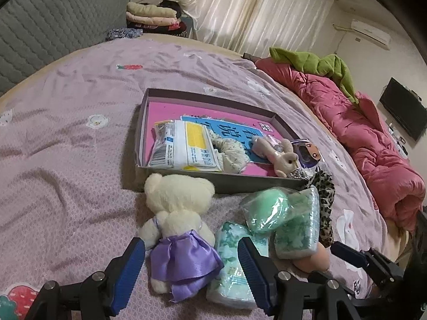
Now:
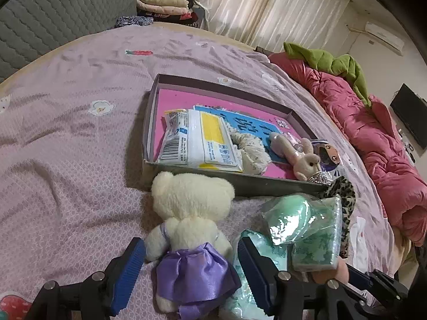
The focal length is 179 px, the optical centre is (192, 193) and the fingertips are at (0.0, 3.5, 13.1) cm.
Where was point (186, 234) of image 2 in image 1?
[175, 223]
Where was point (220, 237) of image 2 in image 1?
[203, 226]
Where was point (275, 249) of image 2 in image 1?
[253, 236]
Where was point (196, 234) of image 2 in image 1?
[183, 223]
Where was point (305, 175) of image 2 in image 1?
[284, 172]
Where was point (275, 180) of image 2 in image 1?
[254, 178]
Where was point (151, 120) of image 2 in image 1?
[142, 131]
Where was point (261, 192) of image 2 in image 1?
[243, 189]
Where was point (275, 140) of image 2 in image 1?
[256, 142]
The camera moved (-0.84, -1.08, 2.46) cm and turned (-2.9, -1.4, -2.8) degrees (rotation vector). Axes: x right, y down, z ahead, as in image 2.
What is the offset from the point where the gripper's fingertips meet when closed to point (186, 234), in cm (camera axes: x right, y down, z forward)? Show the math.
Match in image 1: (175, 223)
Lens distortion: small
With the camera's turn undone = (175, 223) rotated by (2.9, 1.4, 2.8) degrees = (178, 213)
Disparity in y = 213 − 234 = -21 px
Pixels from centre = 213 − 193 = 20 px
Depth = (focal length × move down − pixels from centre × move ahead) ÷ disparity = (179 × (-1.08) − 20 × 2.46) ÷ (-21) = (-193.32 − 49.2) ÷ (-21) = -242.52 ÷ (-21) = 11.5 cm
Right of the camera = (x − centre x) × depth ÷ focal length = (186 − 192) × 11.5 ÷ 179 = -0.4 cm
Down from the camera = (y − centre y) × depth ÷ focal length = (234 − 193) × 11.5 ÷ 179 = 2.6 cm
From the fingertips = (right, down, depth) − fingertips = (-0.4, 2.6, 11.5) − (0.0, 3.5, 13.1) = (-0.4, -0.9, -1.6) cm
Is that point where the fingertips would close? maybe
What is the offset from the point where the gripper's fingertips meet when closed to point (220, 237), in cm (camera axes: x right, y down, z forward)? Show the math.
Match in image 1: (203, 226)
Lens distortion: small
With the camera's turn undone = (203, 226) rotated by (2.9, 1.4, 2.8) degrees = (206, 217)
Disparity in y = 217 − 237 = -20 px
Pixels from centre = 217 − 193 = 24 px
Depth = (focal length × move down − pixels from centre × move ahead) ÷ disparity = (179 × (-1.08) − 24 × 2.46) ÷ (-20) = (-193.32 − 59.04) ÷ (-20) = -252.36 ÷ (-20) = 12.6 cm
Right of the camera = (x − centre x) × depth ÷ focal length = (220 − 192) × 12.6 ÷ 179 = 2.0 cm
Down from the camera = (y − centre y) × depth ÷ focal length = (237 − 193) × 12.6 ÷ 179 = 3.1 cm
From the fingertips = (right, down, depth) − fingertips = (2.0, 3.1, 12.6) − (0.0, 3.5, 13.1) = (2.0, -0.4, -0.5) cm
Is that point where the fingertips would close? maybe
